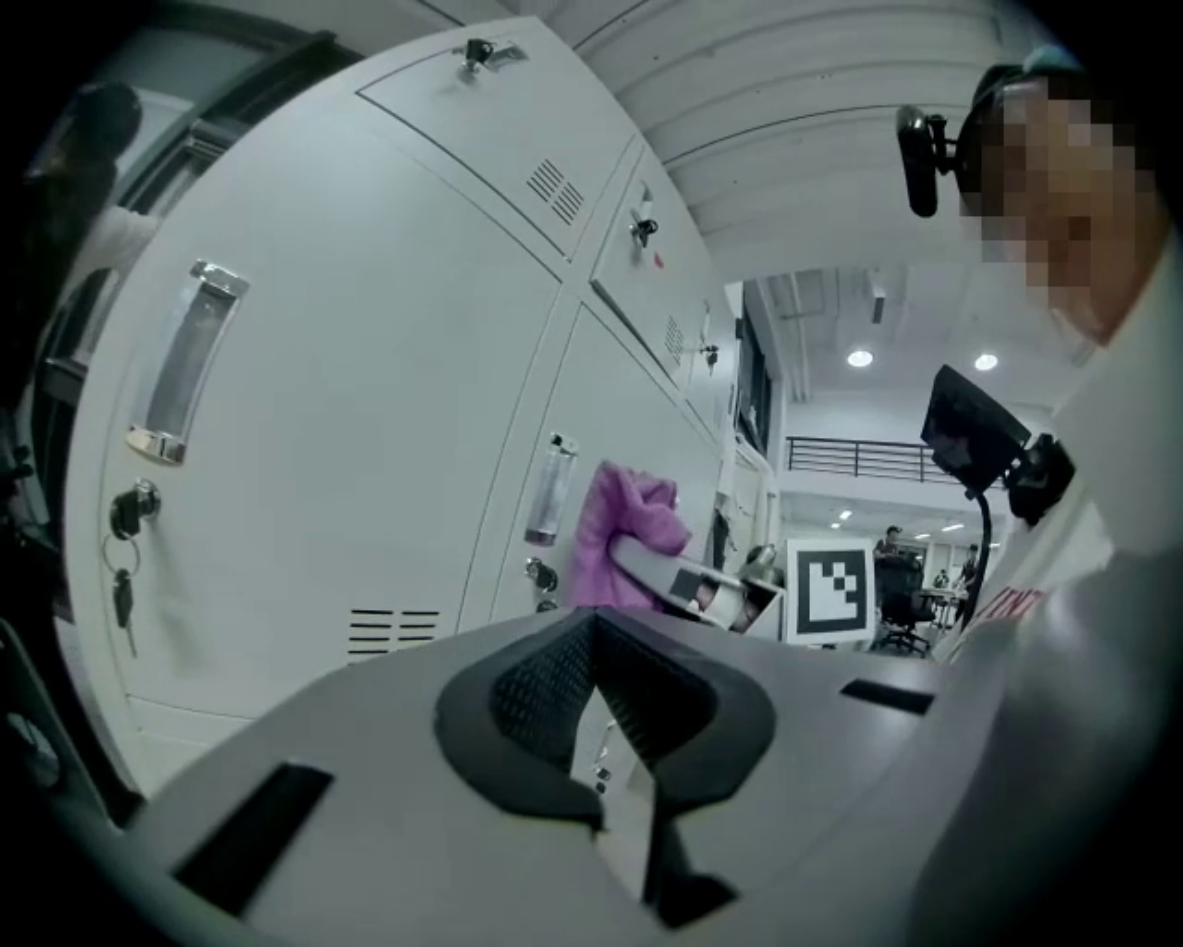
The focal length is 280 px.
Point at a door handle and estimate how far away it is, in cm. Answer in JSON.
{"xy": [549, 489], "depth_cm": 27.0}
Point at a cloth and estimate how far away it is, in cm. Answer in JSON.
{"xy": [599, 528], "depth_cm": 21.2}
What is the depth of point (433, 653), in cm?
6.8
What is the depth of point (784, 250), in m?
1.09
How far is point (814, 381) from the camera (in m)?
5.17
